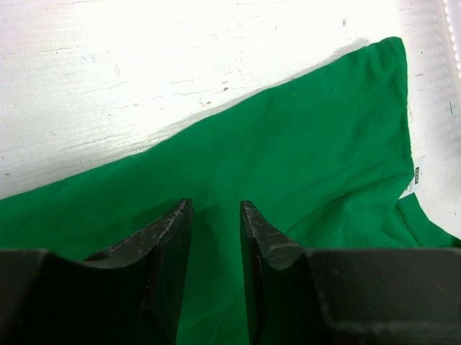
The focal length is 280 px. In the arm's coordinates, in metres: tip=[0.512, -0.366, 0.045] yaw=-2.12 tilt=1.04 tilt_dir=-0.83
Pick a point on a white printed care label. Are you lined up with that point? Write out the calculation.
White printed care label: at (415, 183)
Where the gripper would land if lowered vertically: (201, 206)
Error right in the image ≈ 0.201 m
Error up in the image ≈ 0.019 m
Image right, in the arm's axes = (cos(yaw), sin(yaw)) = (cos(-2.12), sin(-2.12)) = (-0.522, -0.853)
Image up, in the arm's axes = (-sin(yaw), cos(yaw)) = (0.853, -0.522)
Move = error right · image right + error up · image up = 0.201 · (-0.522, -0.853) + 0.019 · (0.853, -0.522) = (-0.089, -0.181) m
Goal = tip + move = (0.512, -0.366) + (-0.089, -0.181) = (0.423, -0.547) m
Length of the move = √((-0.089)² + (-0.181)²) = 0.202 m
Lined up (within 0.02 m)? 0.202 ≥ 0.02, so no
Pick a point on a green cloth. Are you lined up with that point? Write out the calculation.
Green cloth: at (314, 149)
Where the gripper would land if lowered vertically: (201, 206)
Error right in the image ≈ 0.083 m
Error up in the image ≈ 0.040 m
Image right, in the arm's axes = (cos(yaw), sin(yaw)) = (cos(-2.12), sin(-2.12)) = (-0.522, -0.853)
Image up, in the arm's axes = (-sin(yaw), cos(yaw)) = (0.853, -0.522)
Move = error right · image right + error up · image up = 0.083 · (-0.522, -0.853) + 0.040 · (0.853, -0.522) = (-0.009, -0.092) m
Goal = tip + move = (0.512, -0.366) + (-0.009, -0.092) = (0.503, -0.458) m
Length of the move = √((-0.009)² + (-0.092)²) = 0.092 m
Lined up (within 0.02 m)? 0.092 ≥ 0.02, so no
